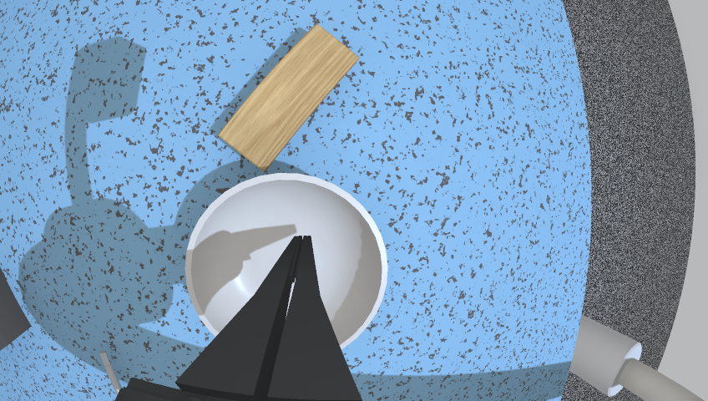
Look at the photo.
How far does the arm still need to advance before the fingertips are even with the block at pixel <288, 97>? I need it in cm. Counting only the direction the gripper points, the block at pixel <288, 97> is ahead of the jaw tips by 2.3 cm.
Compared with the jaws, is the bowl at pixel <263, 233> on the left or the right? To line up with the bowl at pixel <263, 233>, the gripper must shift left.
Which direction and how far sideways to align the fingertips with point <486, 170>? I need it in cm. Taken left-right from the claw, point <486, 170> is located 11.2 cm right.
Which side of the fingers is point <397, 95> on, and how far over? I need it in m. Seen from the wrist camera, point <397, 95> is offset from the fingertips by 0.051 m right.
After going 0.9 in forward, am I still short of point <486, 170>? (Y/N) Y
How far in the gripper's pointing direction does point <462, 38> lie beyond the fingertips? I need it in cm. Ignoring sideways offset, point <462, 38> is ahead of the fingertips along the approach axis by 8.0 cm.
